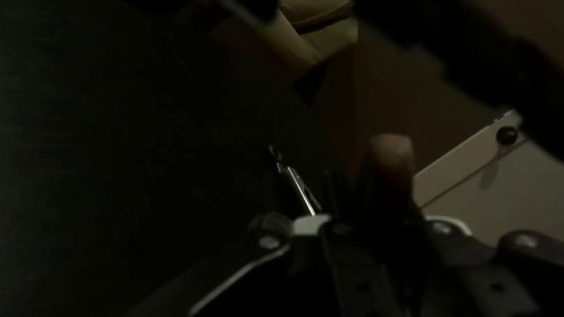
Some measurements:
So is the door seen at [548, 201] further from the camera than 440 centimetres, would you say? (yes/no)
No
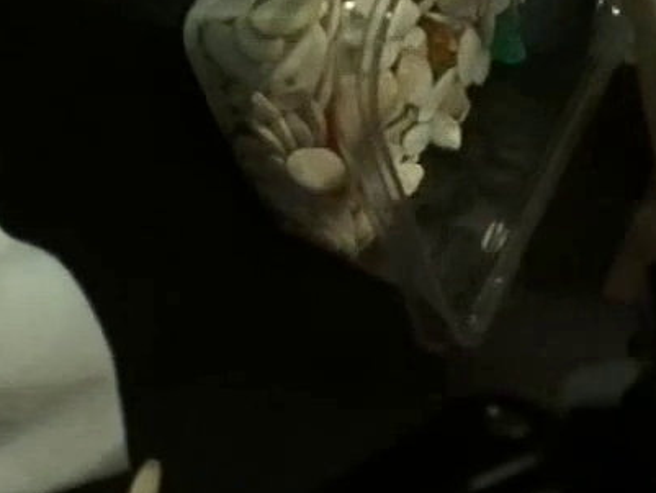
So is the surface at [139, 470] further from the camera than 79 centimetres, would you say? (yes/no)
No
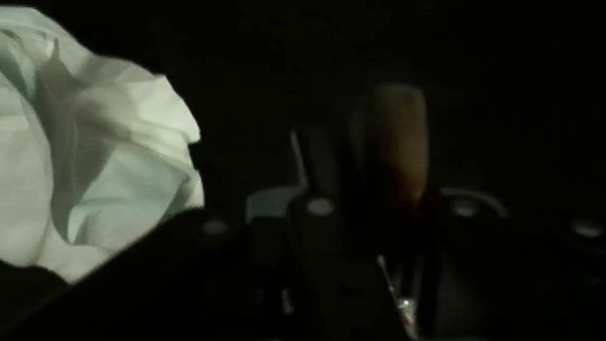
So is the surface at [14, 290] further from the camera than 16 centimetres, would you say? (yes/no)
Yes
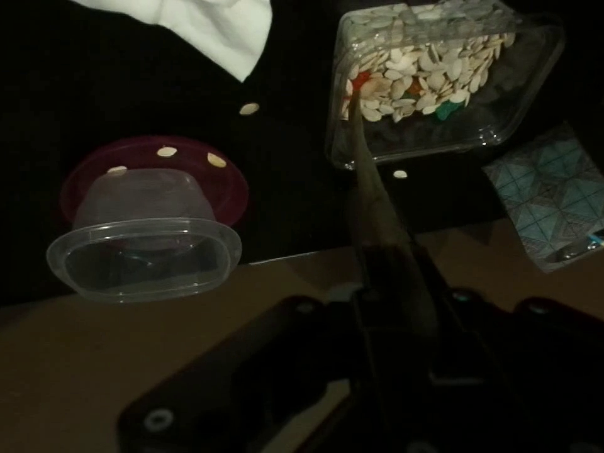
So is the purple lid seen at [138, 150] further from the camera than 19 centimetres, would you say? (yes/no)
Yes
